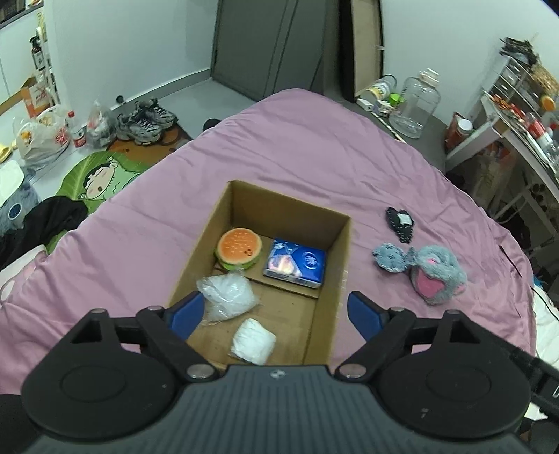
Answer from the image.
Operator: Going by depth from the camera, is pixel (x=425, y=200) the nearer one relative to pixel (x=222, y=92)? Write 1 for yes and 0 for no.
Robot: 1
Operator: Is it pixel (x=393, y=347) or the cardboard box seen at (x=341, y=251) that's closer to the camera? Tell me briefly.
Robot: pixel (x=393, y=347)
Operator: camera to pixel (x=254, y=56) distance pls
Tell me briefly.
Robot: About 117.1 cm.
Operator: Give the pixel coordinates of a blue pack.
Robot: (x=296, y=263)
